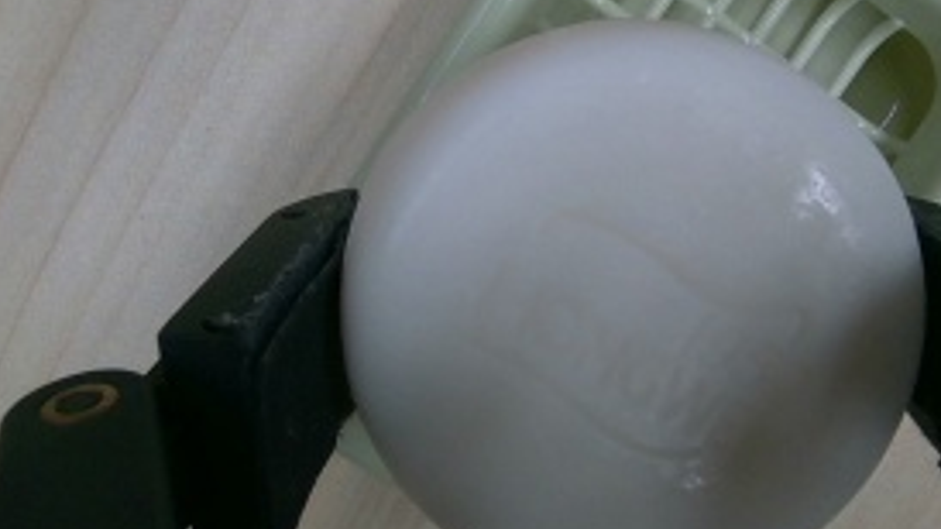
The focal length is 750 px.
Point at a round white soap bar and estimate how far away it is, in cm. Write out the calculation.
Pixel: (633, 279)
Edge pixels: (345, 309), (922, 309)
Span in pixels = 922 - 345 = 577 px
Real span ~ 6.1 cm
Distance from the camera = focal length * real span / span in pixels = 750 * 6.1 / 577 = 7.9 cm
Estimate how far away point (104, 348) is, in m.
0.15
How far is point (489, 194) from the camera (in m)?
0.07
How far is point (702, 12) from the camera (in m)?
0.13
